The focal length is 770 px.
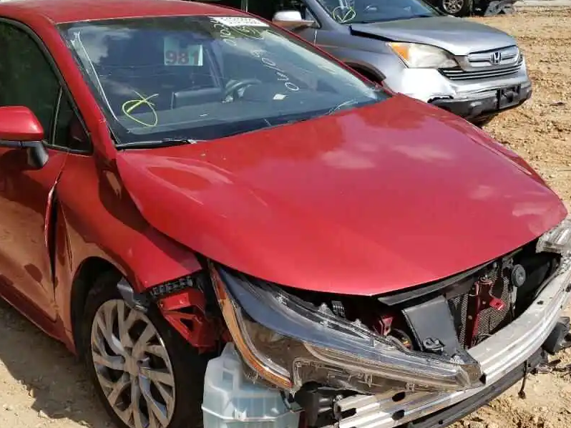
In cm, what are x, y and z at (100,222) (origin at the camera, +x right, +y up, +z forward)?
(-70, -3, 289)

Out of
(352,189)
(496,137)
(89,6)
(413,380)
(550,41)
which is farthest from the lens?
(550,41)

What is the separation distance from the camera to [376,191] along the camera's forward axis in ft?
9.43

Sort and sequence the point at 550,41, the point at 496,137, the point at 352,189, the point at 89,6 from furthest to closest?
1. the point at 550,41
2. the point at 496,137
3. the point at 89,6
4. the point at 352,189

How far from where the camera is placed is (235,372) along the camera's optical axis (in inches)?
99.2

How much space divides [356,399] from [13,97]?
7.22 feet

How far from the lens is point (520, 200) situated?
303 centimetres

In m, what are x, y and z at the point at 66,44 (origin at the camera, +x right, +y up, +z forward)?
(-0.98, 0.76, 3.40)

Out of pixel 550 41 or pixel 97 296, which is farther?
pixel 550 41

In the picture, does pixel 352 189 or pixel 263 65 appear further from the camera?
pixel 263 65

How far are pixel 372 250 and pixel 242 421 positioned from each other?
71 cm

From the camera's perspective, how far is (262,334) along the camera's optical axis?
243 cm

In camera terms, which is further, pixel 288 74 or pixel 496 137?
pixel 496 137

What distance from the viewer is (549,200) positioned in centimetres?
314

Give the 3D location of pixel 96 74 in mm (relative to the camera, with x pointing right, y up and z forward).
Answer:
(-826, 608, 3314)

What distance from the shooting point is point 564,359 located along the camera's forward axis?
3698 millimetres

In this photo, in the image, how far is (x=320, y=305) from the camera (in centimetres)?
252

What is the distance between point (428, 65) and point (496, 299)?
4.23 m

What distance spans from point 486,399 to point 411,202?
30.1 inches

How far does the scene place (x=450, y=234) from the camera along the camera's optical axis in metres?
2.70

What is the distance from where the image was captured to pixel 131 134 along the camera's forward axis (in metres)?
3.12

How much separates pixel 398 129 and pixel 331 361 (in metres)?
1.42

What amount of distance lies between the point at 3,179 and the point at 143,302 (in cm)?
120
